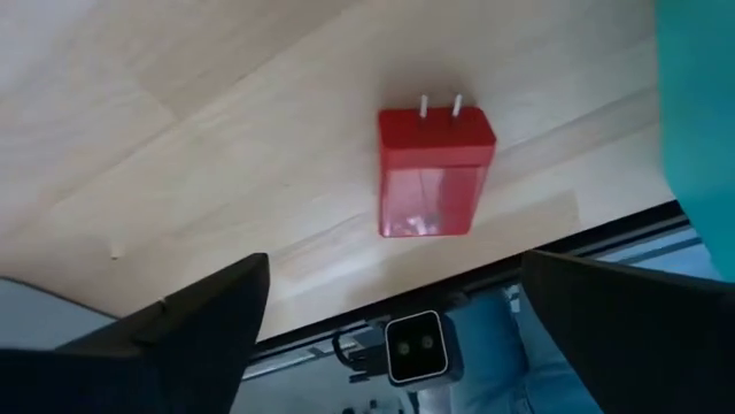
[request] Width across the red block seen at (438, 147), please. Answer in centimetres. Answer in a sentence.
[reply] To fit around the red block seen at (438, 147), the fingers should spread 4.2 centimetres.
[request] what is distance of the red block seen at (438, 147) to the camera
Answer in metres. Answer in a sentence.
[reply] Measured from the camera, the red block seen at (438, 147) is 0.142 metres away.
